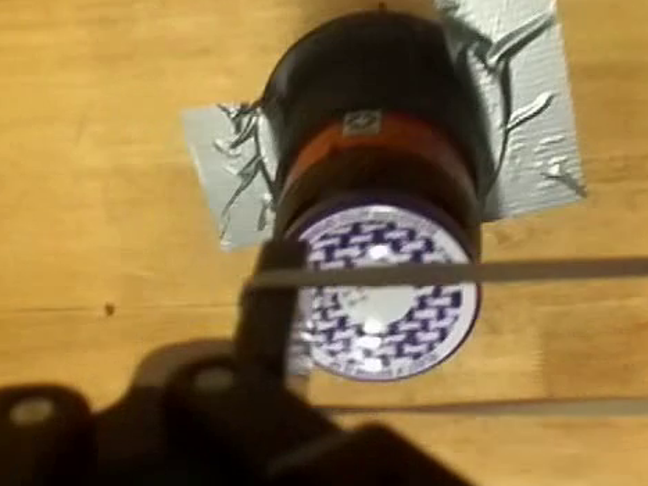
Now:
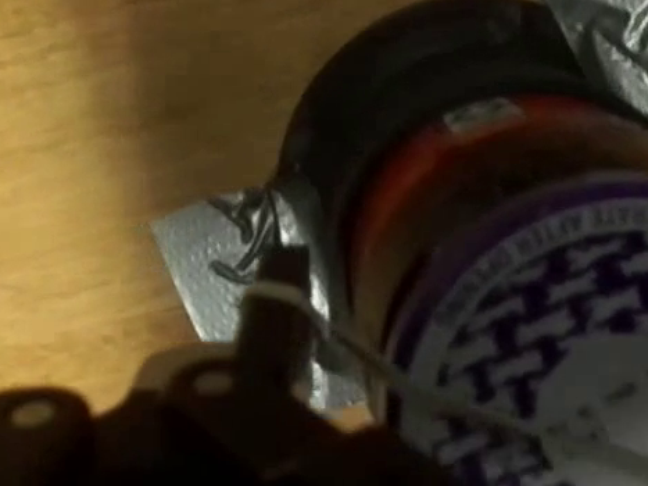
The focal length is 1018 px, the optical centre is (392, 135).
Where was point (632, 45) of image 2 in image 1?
[491, 61]
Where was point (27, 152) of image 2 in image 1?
[112, 58]
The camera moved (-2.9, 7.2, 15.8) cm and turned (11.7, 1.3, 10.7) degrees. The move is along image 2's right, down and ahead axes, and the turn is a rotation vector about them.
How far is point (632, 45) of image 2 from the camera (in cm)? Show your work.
In image 1: (491, 61)
Lens distortion: small
Corrected for the turn = (491, 61) rotated by (-11.7, -1.3, -10.7) degrees = (472, 253)
Shift in y = 253 − 45 = 208 px
Pixels from centre = 253 − 135 = 118 px
Depth = (focal length × move down − pixels from centre × move ahead) ÷ shift = (1018 × 7.2 − 118 × 15.8) ÷ 208 = (7329.6 − 1864.4) ÷ 208 = 5465.2 ÷ 208 = 26.3 cm
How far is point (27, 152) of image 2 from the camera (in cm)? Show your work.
In image 1: (112, 58)
Lens distortion: small
Corrected for the turn = (112, 58) rotated by (-11.7, -1.3, -10.7) degrees = (94, 323)
Shift in y = 323 − 152 = 171 px
Pixels from centre = 323 − 135 = 188 px
Depth = (focal length × move down − pixels from centre × move ahead) ÷ shift = (1018 × 7.2 − 188 × 15.8) ÷ 171 = (7329.6 − 2970.4) ÷ 171 = 4359.2 ÷ 171 = 25.5 cm
